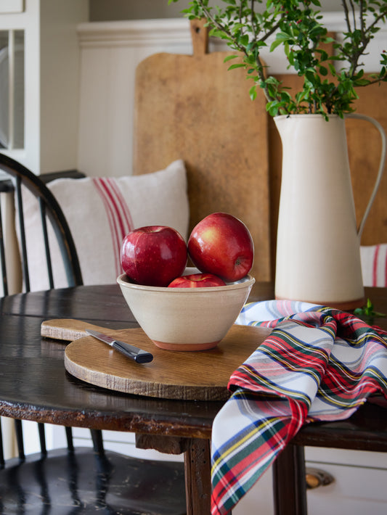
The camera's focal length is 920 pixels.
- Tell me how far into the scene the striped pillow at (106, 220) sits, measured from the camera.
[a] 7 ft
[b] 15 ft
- a
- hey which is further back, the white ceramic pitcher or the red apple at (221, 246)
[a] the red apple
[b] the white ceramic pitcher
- b
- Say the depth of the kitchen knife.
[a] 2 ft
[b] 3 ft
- b
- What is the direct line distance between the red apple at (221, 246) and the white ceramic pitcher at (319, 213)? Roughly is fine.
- 1 ft
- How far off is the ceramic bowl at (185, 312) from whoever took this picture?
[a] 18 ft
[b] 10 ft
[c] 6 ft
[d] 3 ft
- d
